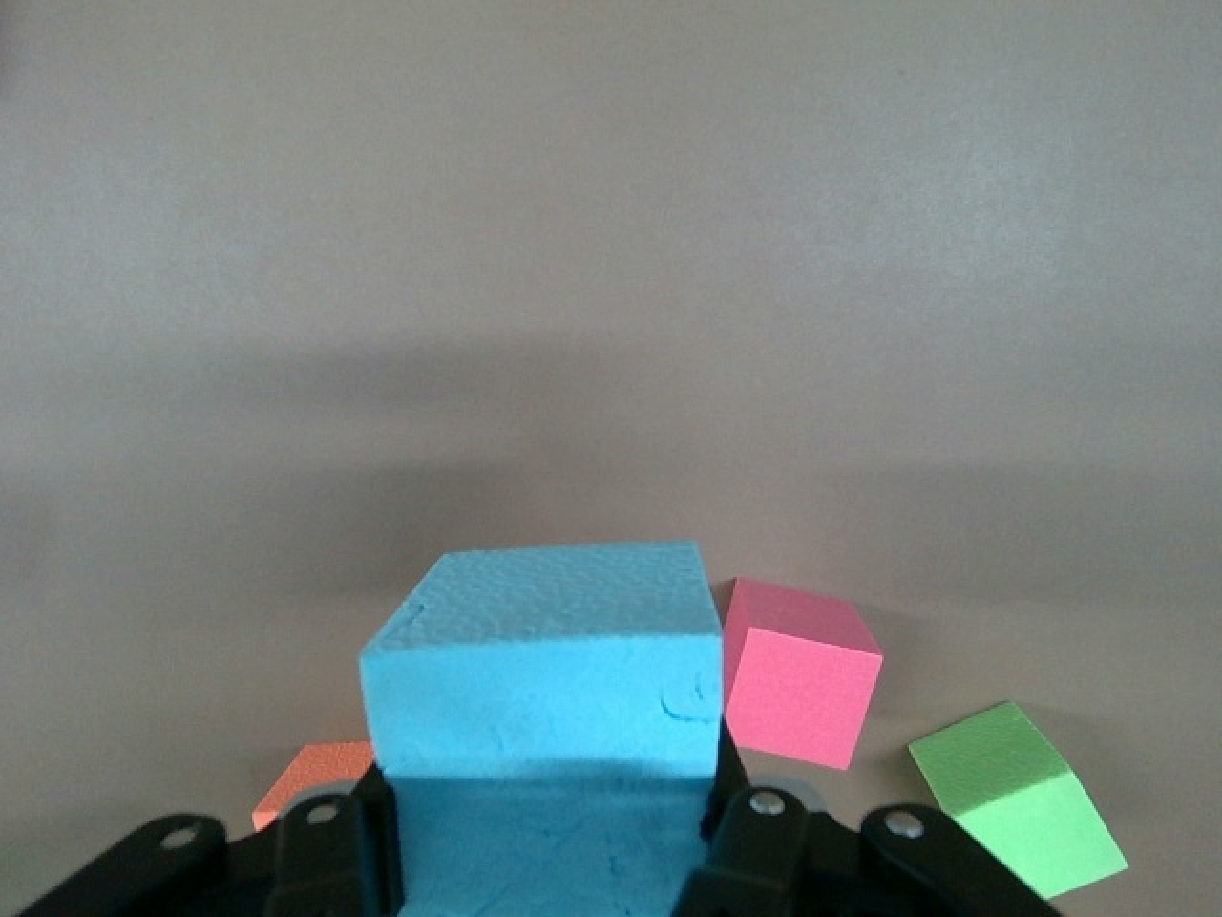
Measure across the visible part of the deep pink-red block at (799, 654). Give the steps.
Real size: about 7.7 cm
Edge pixels: (776, 756), (813, 595)
Apparent size = sqrt((813 - 776)^2 + (756 - 595)^2) = 165 px
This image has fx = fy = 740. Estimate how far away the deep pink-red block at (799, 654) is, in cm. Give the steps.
Distance from the camera = focal length * real size / apparent size = 740 * 7.7 / 165 = 34.5 cm
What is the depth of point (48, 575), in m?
0.406
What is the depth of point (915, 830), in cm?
10.3
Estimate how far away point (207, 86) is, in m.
0.342
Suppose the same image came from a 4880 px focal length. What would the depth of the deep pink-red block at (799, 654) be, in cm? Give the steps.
Distance from the camera = focal length * real size / apparent size = 4880 * 7.7 / 165 = 227.7 cm
